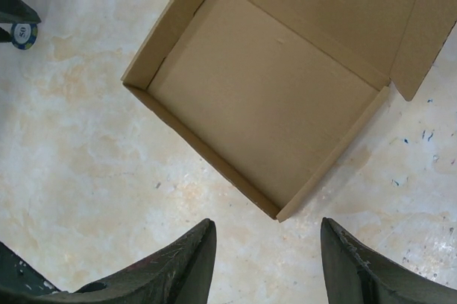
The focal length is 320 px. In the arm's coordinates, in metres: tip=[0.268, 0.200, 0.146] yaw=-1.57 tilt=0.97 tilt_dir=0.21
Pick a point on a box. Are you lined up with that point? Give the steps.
Box: pixel (262, 74)
Spot straight below the gripper: (315, 215)
Gap right in the picture ≈ -0.047 m
Gap up in the picture ≈ 0.126 m
Picture right, in the arm's axes = (cos(yaw), sin(yaw)) = (cos(-1.57), sin(-1.57)) = (0.001, -1.000)
Picture up, in the arm's axes = (-sin(yaw), cos(yaw)) = (1.000, 0.001)
Move = gap right · picture right + gap up · picture up = -0.047 · (0.001, -1.000) + 0.126 · (1.000, 0.001) = (0.126, 0.047) m
Goal = tip + move = (0.268, 0.200) + (0.126, 0.047) = (0.394, 0.247) m
Distance to move = √(0.126² + 0.047²) = 0.134 m
Lined up (within 0.02 m)? 0.134 ≥ 0.02, so no
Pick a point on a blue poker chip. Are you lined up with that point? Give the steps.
Blue poker chip: pixel (22, 30)
Spot straight below the gripper: (315, 215)
Gap right in the picture ≈ -0.345 m
Gap up in the picture ≈ 0.212 m
Picture right, in the arm's axes = (cos(yaw), sin(yaw)) = (cos(-1.57), sin(-1.57)) = (0.001, -1.000)
Picture up, in the arm's axes = (-sin(yaw), cos(yaw)) = (1.000, 0.001)
Move = gap right · picture right + gap up · picture up = -0.345 · (0.001, -1.000) + 0.212 · (1.000, 0.001) = (0.212, 0.345) m
Goal = tip + move = (0.268, 0.200) + (0.212, 0.345) = (0.480, 0.545) m
Distance to move = √(0.212² + 0.345²) = 0.405 m
Lined up (within 0.02 m)? 0.405 ≥ 0.02, so no
